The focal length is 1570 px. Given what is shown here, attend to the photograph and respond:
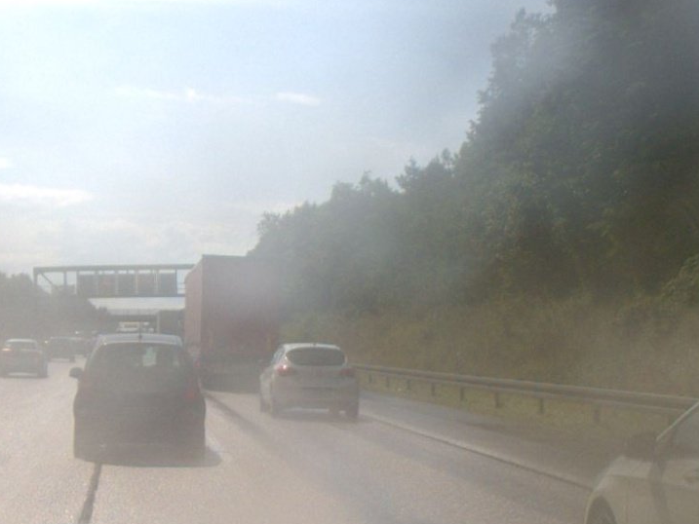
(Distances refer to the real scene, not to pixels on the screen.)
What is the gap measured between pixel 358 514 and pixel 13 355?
48.2m

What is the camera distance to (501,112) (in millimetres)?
74127

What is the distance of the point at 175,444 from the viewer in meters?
19.9

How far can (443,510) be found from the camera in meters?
14.7

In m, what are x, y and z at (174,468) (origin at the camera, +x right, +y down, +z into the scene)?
(-2.11, 2.41, 19.00)

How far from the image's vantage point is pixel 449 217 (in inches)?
2954

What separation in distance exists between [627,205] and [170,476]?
30.0m

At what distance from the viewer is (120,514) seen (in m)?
13.9

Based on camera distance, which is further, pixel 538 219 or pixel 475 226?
pixel 475 226

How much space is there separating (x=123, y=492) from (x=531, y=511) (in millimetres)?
4107

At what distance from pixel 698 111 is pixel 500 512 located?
107ft

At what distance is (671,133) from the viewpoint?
144 ft

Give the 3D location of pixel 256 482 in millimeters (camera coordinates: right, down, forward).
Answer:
(-1015, 2318, 17316)

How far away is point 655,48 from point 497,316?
1712cm

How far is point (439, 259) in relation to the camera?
77.7 metres

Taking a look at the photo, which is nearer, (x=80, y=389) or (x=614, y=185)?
(x=80, y=389)

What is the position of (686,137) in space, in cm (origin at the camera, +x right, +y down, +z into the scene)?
(904, -317, 4413)

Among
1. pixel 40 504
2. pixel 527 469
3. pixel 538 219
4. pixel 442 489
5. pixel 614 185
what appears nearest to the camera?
pixel 40 504

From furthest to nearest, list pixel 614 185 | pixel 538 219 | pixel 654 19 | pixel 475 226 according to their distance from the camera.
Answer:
pixel 475 226 → pixel 538 219 → pixel 614 185 → pixel 654 19

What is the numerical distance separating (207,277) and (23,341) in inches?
566

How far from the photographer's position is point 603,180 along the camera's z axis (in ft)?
168

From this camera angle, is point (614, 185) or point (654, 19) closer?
point (654, 19)

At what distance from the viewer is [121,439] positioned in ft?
66.6
